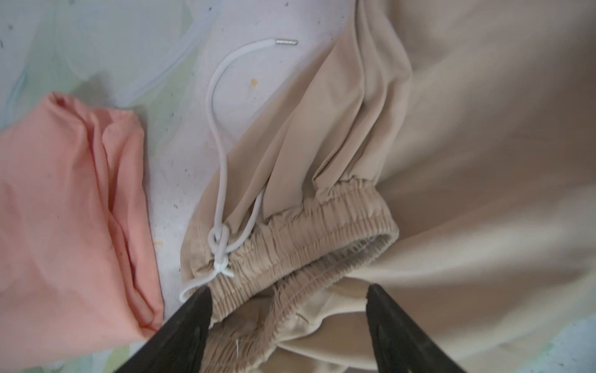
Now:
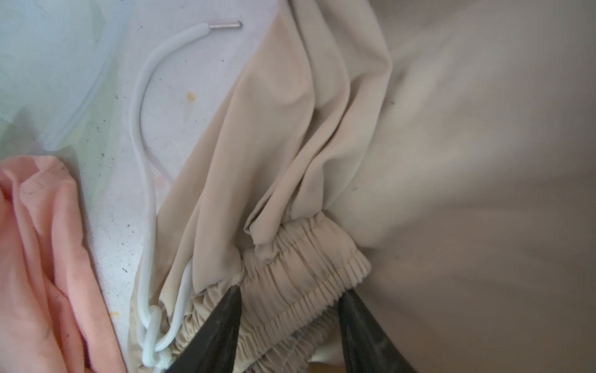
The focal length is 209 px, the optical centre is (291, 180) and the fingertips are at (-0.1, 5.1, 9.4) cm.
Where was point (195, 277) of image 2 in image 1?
[265, 204]
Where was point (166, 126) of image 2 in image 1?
[232, 99]
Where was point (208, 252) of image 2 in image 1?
[283, 184]
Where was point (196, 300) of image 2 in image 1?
[262, 223]
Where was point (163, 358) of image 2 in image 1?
[225, 261]
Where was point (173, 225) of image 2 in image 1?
[241, 166]
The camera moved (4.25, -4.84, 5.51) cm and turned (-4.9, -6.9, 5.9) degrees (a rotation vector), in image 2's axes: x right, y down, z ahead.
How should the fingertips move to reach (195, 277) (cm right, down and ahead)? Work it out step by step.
Same point in image 1: (265, 204)
Lens distortion: small
Without the rotation = (265, 204) rotated by (4.9, 6.9, -5.9) degrees = (292, 187)
Shift in x = 292 - 195 = 97 px
Pixels from centre = 292 - 291 = 1 px
Depth = (focal length × move right - pixels from centre × move ahead) / shift = (209 × 4.25 - 1 × 5.51) / 97 = (888.25 - 5.51) / 97 = 882.74 / 97 = 9.1 cm
Right of the camera ≈ -4.2 cm
Down from the camera ≈ 3.9 cm
From the fingertips = (right, down, depth) - fingertips = (-4.2, 3.9, 9.1) - (-0.1, 5.1, 9.4) = (-4.1, -1.2, -0.3) cm
Between the fingers? maybe
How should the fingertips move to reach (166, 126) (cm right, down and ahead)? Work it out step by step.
Same point in image 1: (232, 99)
Lens distortion: small
Without the rotation = (232, 99) rotated by (4.9, 6.9, -5.9) degrees = (248, 86)
Shift in x = 248 - 166 = 82 px
Pixels from centre = 248 - 291 = -43 px
Depth = (focal length × move right - pixels from centre × move ahead) / shift = (209 × 4.25 - (-43) × 5.51) / 82 = (888.25 - (-236.93)) / 82 = 1125.18 / 82 = 13.7 cm
Right of the camera ≈ -8.2 cm
Down from the camera ≈ -3.3 cm
From the fingertips = (right, down, depth) - fingertips = (-8.2, -3.3, 13.7) - (-0.1, 5.1, 9.4) = (-8.1, -8.4, 4.3) cm
Between the fingers? no
